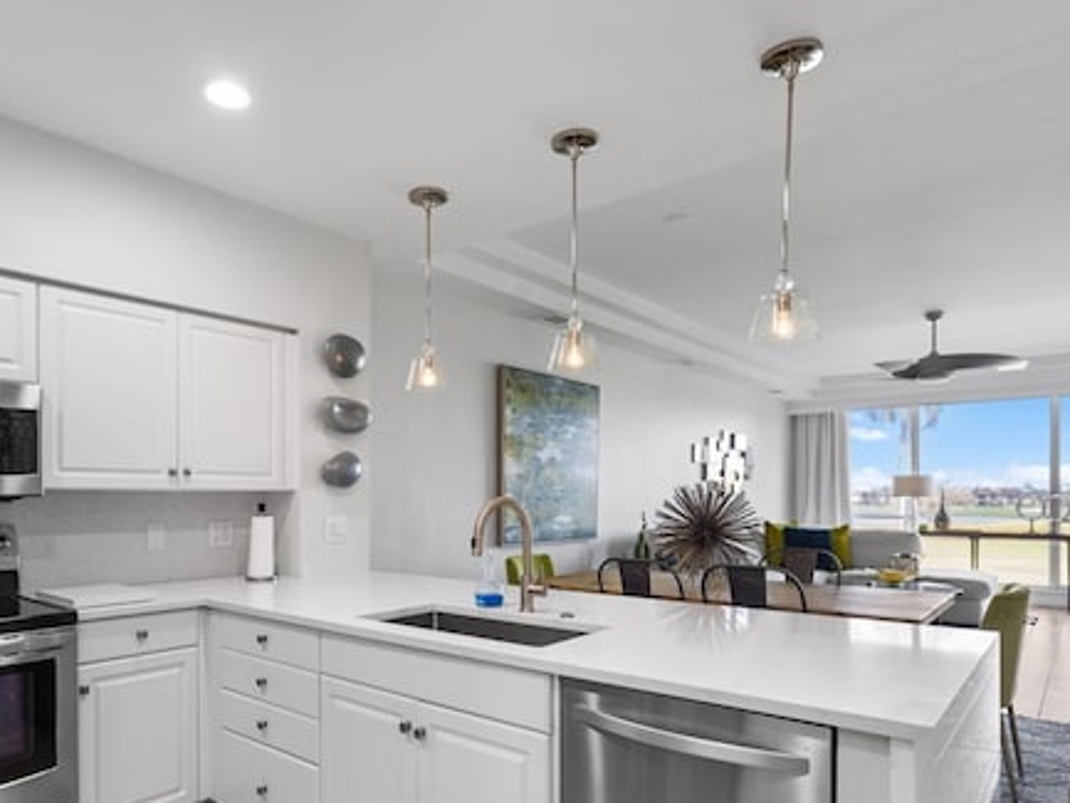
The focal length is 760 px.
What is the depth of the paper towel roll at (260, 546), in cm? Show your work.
Edge pixels: (260, 512), (260, 581)
Physical size ≈ 30.7 cm
Size in the image = 581 - 512 = 69 px
Depth = focal length × physical size / size in the image = 760 × 30.7 / 69 = 338.1 cm
